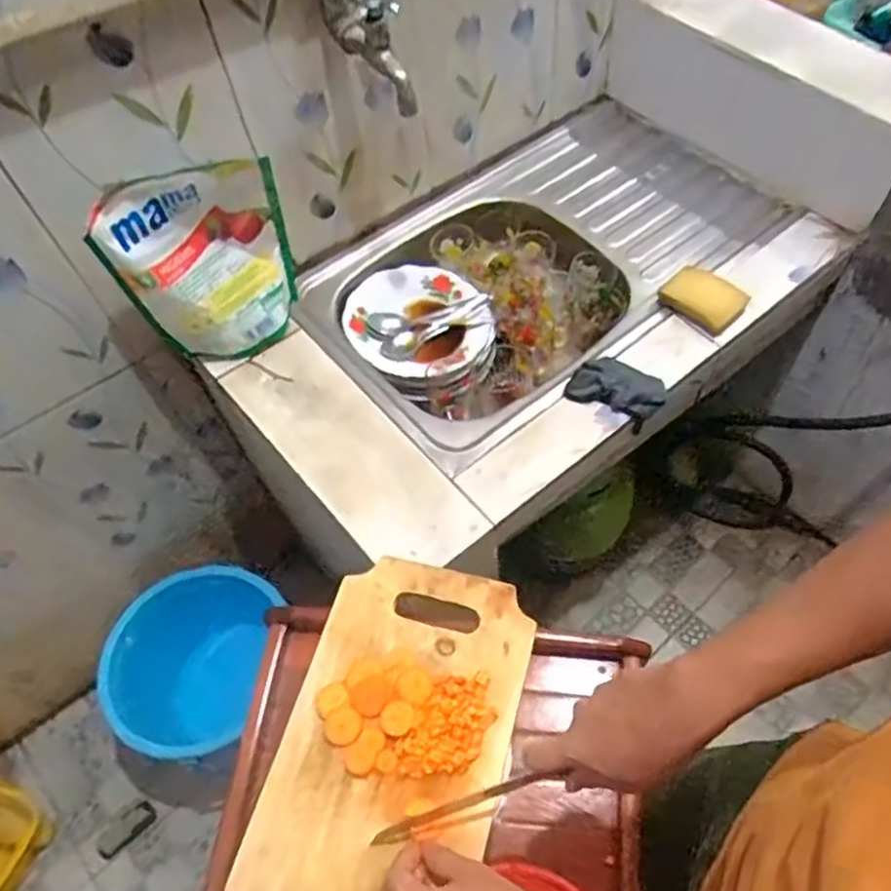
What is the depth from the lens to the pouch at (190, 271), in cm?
82.6
